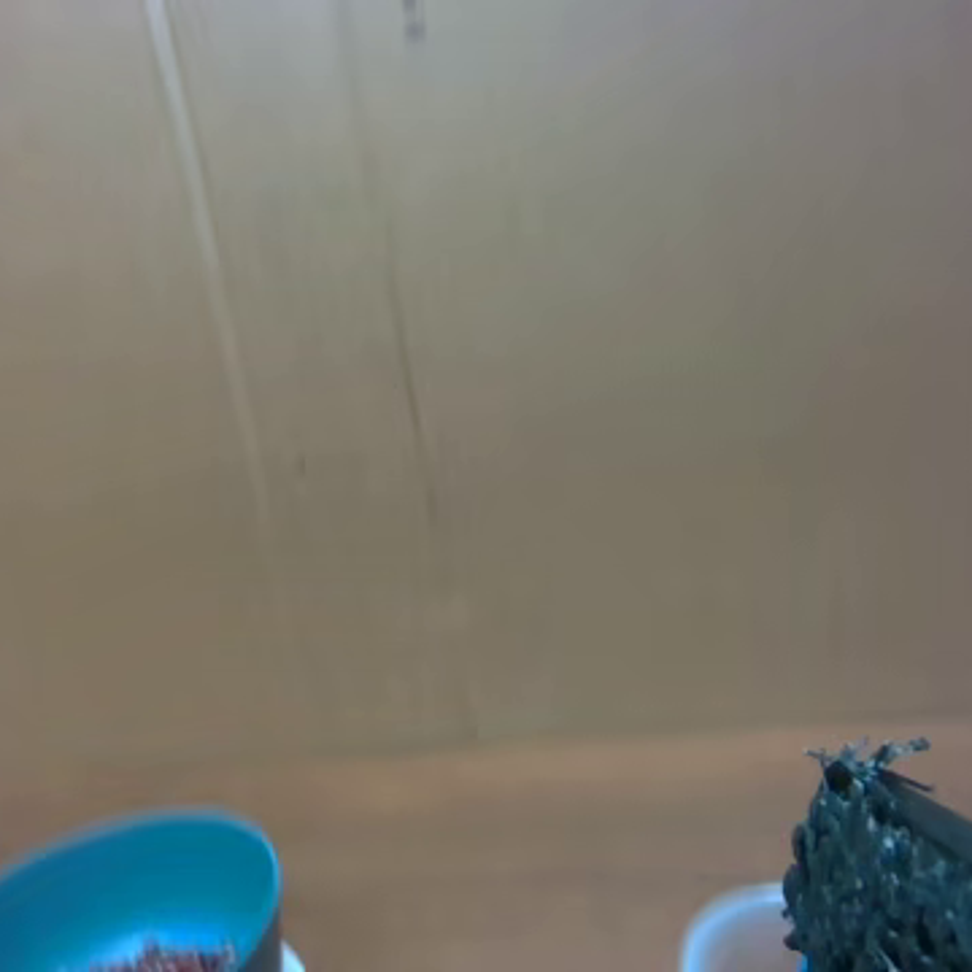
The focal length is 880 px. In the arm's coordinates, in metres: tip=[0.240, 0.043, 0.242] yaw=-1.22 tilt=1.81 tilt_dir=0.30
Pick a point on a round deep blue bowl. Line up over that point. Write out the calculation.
Round deep blue bowl: at (160, 878)
Going straight down, the gripper lands: below the picture
Gap right in the picture ~ -0.156 m
Gap up in the picture ~ 0.302 m
Picture right, in the arm's axes = (cos(yaw), sin(yaw)) = (cos(-1.22), sin(-1.22)) = (0.344, -0.939)
Picture up, in the arm's axes = (-sin(yaw), cos(yaw)) = (0.939, 0.344)
Move = gap right * picture right + gap up * picture up = -0.156 * (0.344, -0.939) + 0.302 * (0.939, 0.344) = (0.230, 0.250) m
New position = tip + move = (0.240, 0.043) + (0.230, 0.250) = (0.470, 0.293) m
Distance to move = sqrt(0.230**2 + 0.250**2) = 0.340 m
Already lined up (within 0.02 m)? 0.340 >= 0.02, so no
